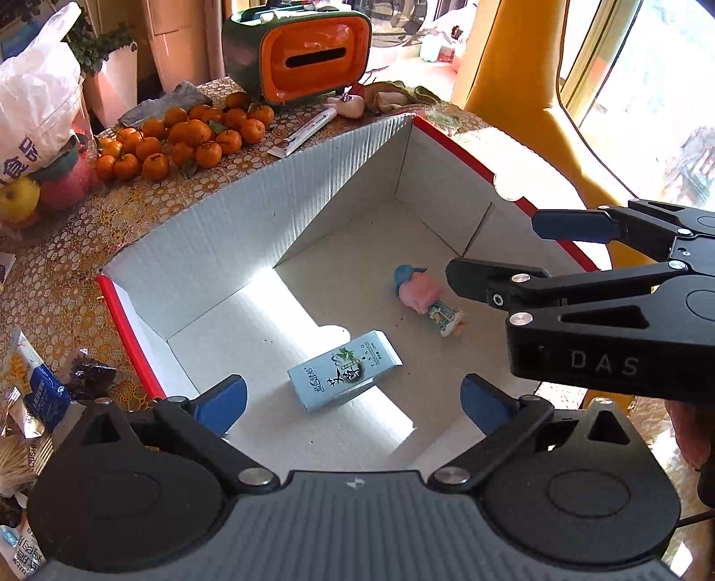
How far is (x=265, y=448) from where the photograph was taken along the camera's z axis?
220 mm

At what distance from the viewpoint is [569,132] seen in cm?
51.7

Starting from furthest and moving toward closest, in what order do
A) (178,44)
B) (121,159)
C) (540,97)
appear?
1. (178,44)
2. (540,97)
3. (121,159)

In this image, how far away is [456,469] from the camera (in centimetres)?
6.0

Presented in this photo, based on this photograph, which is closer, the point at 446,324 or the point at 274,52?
the point at 446,324

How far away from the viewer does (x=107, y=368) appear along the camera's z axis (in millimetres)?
215

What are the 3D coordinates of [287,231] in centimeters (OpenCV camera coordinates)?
(-5.5, -5.4, 26.9)

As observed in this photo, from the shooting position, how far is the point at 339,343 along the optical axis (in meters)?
0.266

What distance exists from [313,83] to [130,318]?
0.410 meters

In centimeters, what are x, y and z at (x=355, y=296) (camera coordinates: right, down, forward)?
(0.2, 0.0, 28.7)

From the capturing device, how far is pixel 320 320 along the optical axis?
0.898 ft

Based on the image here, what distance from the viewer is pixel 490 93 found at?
1.803 ft

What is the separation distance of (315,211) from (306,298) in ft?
0.245

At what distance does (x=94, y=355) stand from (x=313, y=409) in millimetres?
211

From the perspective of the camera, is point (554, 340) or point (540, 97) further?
point (540, 97)

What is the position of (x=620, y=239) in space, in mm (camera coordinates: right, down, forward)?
(140, -30, 132)

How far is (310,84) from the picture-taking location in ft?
1.335

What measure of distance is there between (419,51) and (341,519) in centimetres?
253.8

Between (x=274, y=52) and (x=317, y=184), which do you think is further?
(x=274, y=52)

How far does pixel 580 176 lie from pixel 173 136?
709 mm

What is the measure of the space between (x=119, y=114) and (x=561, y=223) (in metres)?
1.674

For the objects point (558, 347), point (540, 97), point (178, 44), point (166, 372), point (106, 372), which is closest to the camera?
point (558, 347)

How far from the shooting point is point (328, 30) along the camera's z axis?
34.7 centimetres
